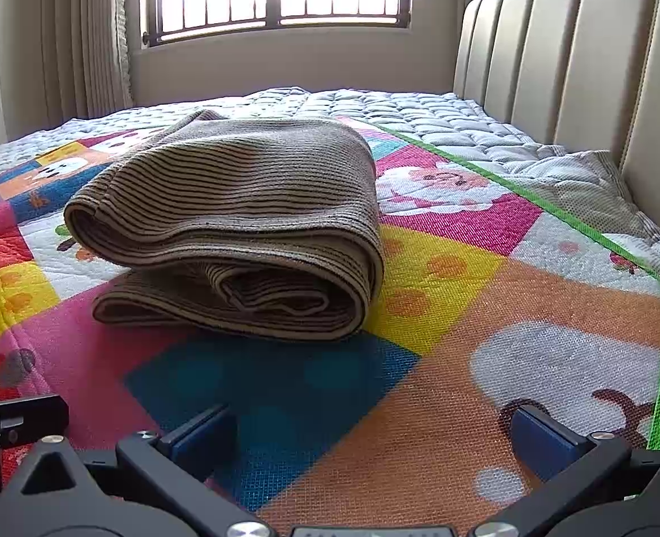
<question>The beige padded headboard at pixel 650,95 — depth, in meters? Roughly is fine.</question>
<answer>About 0.32 meters from the camera.</answer>
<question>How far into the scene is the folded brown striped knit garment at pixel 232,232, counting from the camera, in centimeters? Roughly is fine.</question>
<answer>Roughly 19 centimeters from the viewpoint.</answer>
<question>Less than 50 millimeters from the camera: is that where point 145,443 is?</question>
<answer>no</answer>
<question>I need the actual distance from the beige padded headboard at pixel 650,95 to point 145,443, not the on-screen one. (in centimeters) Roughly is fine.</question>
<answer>Looks like 49 centimeters.</answer>
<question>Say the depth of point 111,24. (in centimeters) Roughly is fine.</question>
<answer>Point 111,24 sits about 170 centimeters away.</answer>
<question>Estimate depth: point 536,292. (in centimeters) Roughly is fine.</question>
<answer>It's about 20 centimeters away.</answer>
